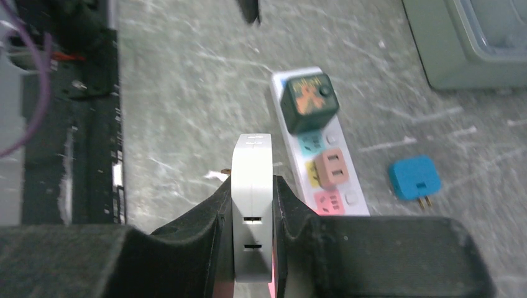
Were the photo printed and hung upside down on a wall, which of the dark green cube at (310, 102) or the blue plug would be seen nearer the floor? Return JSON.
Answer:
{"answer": "the dark green cube"}
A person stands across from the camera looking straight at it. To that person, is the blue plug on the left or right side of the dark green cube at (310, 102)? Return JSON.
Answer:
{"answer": "left"}
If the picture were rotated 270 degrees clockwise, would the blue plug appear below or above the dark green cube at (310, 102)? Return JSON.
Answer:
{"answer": "above"}
